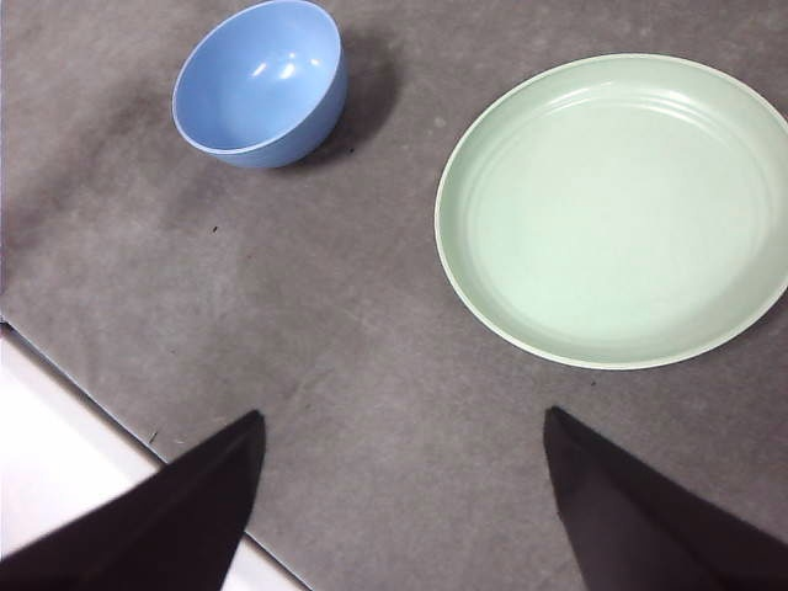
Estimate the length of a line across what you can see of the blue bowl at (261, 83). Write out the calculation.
True size ≈ 13.0 cm
Opposite edges: (175, 84), (347, 84)
Apparent size = 347 − 175 = 172 px
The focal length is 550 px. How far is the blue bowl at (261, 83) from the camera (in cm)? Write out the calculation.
Distance = focal length × true size / apparent size = 550 × 13.0 / 172 = 41.6 cm
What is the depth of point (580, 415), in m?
0.304
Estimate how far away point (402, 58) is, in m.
0.437
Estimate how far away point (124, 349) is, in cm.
41.3
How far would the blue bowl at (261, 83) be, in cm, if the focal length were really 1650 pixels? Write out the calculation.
Distance = focal length × true size / apparent size = 1650 × 13.0 / 172 = 124.7 cm
